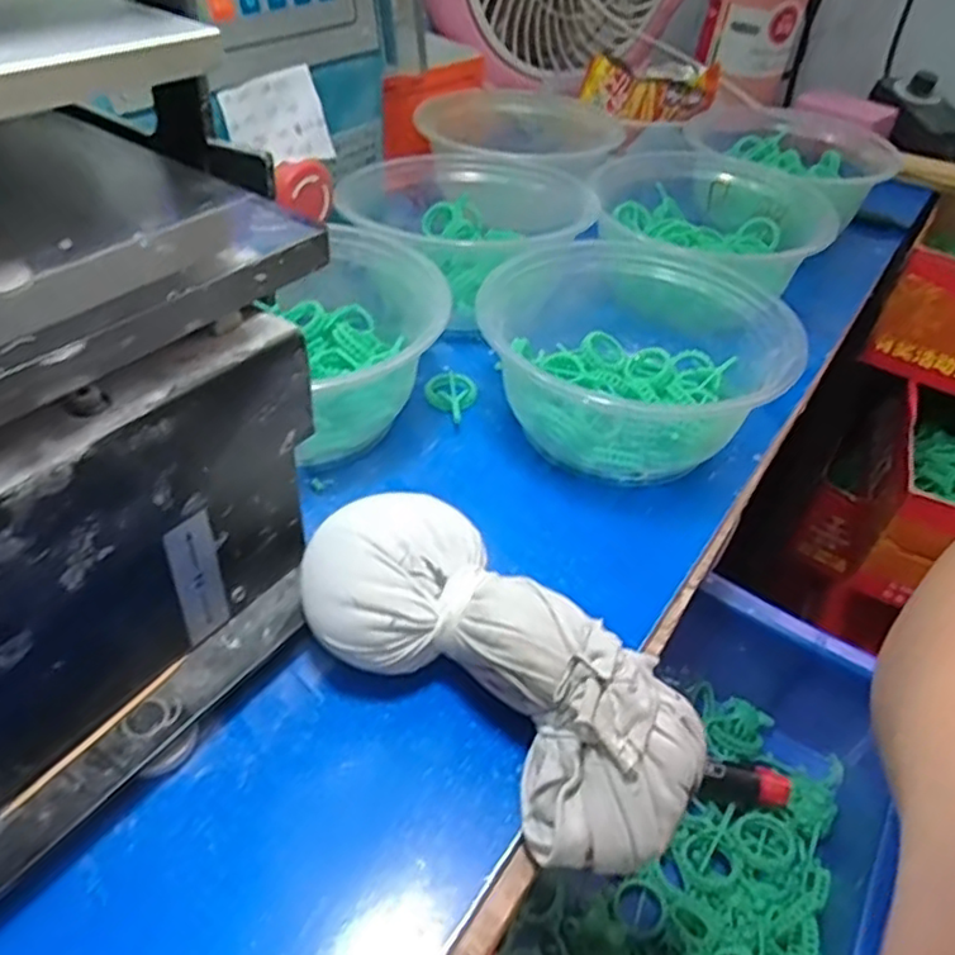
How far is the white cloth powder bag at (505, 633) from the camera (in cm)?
23.5
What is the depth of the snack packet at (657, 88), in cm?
53.9
